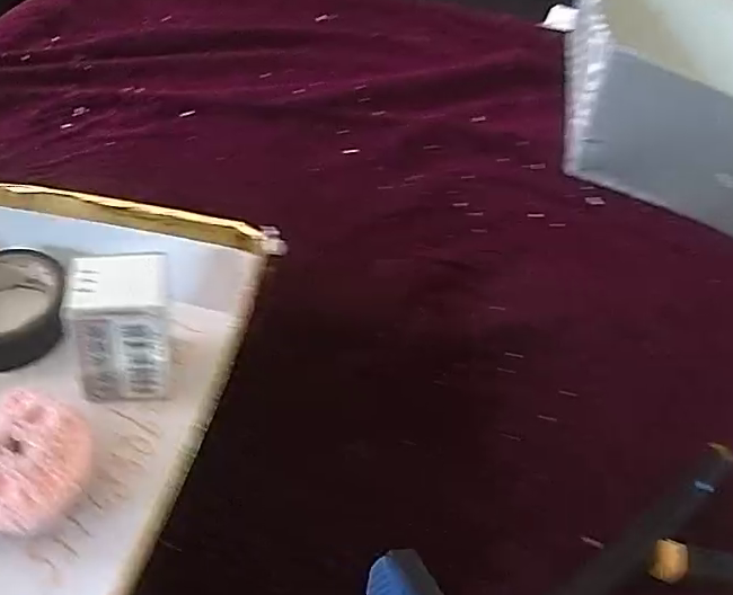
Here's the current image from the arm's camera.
Operator: Report the point-to-point distance between the point at (577,392) and the point at (289,166). (in meters) Leave out the unit.
Robot: 0.193
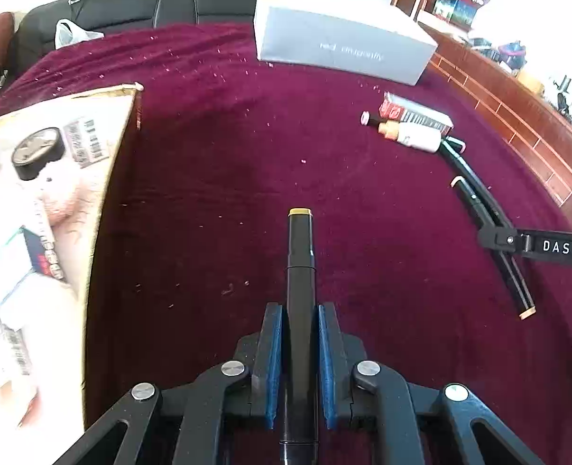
Operator: Report the point-to-point distance between the point at (213,297) and the point at (409,283). (in meters) Leave out the unit.
Robot: 0.127
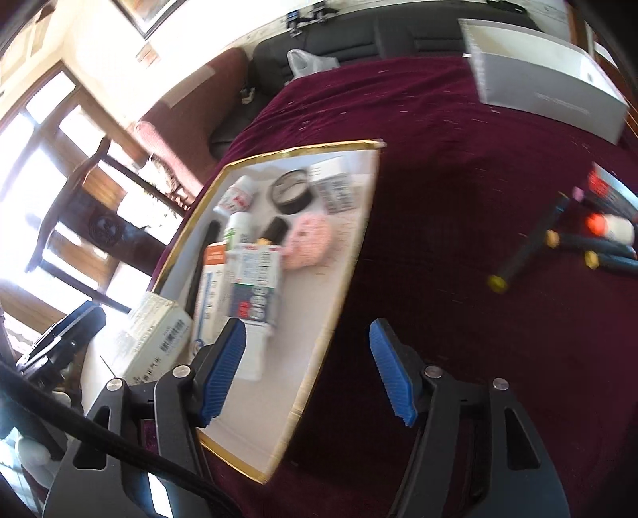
Operator: Report the point-to-point distance between the point at (157,299) and the point at (396,66). (in meters) Leave out the unit.
Robot: 0.608
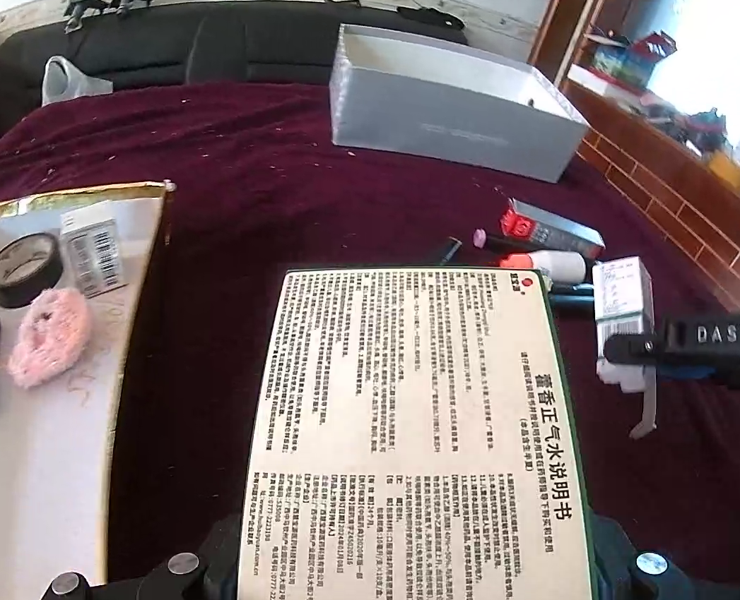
Operator: Report the point-to-point distance between the point at (250,318) and the point at (251,54). (in meters) Leave out the unit.
Robot: 1.311
